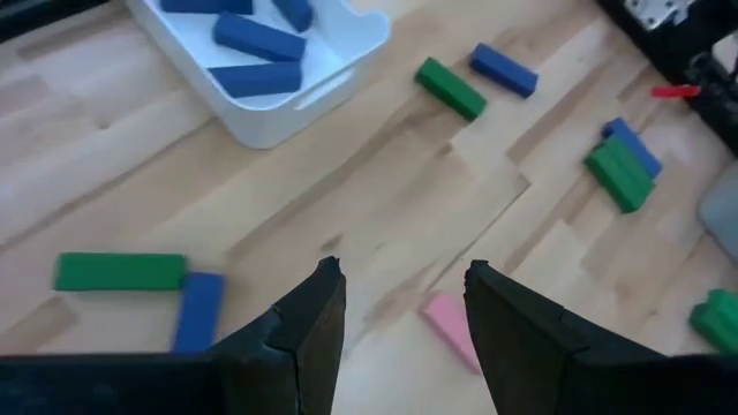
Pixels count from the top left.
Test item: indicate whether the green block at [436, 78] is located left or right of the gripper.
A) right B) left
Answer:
A
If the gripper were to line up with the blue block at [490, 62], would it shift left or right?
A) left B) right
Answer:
B
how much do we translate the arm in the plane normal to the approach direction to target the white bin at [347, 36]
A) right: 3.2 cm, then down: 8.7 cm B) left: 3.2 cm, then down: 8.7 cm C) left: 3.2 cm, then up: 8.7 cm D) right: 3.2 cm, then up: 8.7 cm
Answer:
C
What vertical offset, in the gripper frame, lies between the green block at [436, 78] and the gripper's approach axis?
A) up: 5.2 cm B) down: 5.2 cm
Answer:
A
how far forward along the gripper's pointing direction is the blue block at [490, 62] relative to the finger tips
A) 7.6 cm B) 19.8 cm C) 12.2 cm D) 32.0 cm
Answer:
D
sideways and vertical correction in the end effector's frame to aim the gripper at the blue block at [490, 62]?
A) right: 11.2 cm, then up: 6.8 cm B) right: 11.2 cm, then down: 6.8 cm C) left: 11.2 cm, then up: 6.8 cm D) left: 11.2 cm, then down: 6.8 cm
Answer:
A
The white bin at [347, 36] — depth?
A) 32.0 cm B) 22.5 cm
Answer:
A
